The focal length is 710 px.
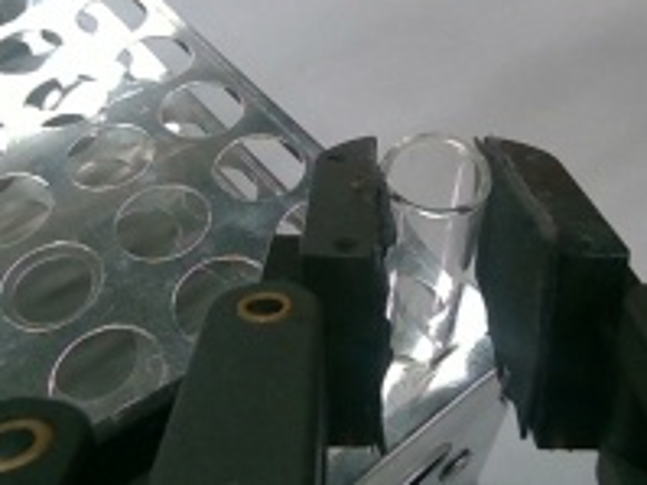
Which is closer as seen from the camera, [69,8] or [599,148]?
[69,8]

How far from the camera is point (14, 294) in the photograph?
0.14m

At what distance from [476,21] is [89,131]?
0.20 metres

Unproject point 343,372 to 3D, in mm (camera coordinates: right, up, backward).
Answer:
(2, -15, -83)

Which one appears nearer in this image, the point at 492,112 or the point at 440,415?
the point at 440,415

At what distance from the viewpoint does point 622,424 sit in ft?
0.25

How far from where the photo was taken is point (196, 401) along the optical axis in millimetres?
61

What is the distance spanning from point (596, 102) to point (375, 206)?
0.682ft

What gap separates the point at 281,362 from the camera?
65mm

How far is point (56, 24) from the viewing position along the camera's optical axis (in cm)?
18.4

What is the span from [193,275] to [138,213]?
0.066ft

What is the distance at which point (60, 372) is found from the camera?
0.12 meters

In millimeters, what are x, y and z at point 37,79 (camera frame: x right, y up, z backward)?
(-69, 39, -171)

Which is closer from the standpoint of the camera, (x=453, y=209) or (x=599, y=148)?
(x=453, y=209)

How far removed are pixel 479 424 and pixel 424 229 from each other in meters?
0.05

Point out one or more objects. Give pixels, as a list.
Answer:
- clear glass tube (434, 226)

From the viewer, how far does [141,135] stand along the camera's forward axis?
0.519 ft

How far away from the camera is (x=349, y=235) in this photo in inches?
3.21
